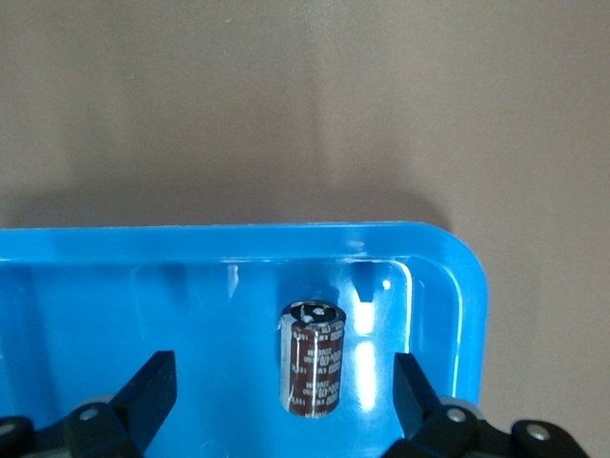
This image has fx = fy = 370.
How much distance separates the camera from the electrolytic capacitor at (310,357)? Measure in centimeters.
About 16 centimeters.
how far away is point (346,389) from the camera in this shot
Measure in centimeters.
Roughly 20 centimeters.
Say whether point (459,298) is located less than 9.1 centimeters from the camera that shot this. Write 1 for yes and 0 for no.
0
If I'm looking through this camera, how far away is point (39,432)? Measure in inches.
Somewhere near 4 inches.
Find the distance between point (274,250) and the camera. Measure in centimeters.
It's about 15 centimeters away.
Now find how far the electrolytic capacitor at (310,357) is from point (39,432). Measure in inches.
~4 inches
